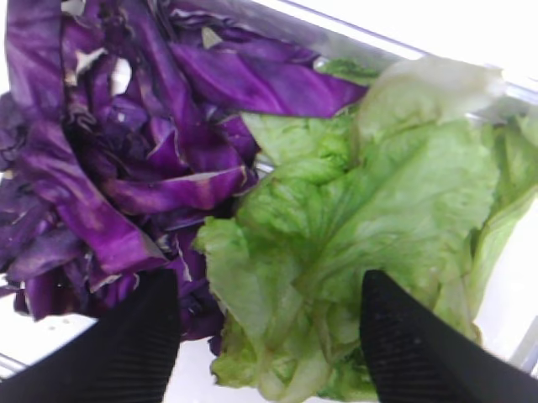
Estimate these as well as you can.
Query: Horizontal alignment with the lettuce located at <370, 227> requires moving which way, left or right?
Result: right
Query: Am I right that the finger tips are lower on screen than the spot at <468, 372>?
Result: no
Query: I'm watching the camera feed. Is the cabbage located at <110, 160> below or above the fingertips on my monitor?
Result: above
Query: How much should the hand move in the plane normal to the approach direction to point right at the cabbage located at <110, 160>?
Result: 6 centimetres left, then 3 centimetres up
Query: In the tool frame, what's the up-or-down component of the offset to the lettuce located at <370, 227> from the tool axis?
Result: 2 centimetres up
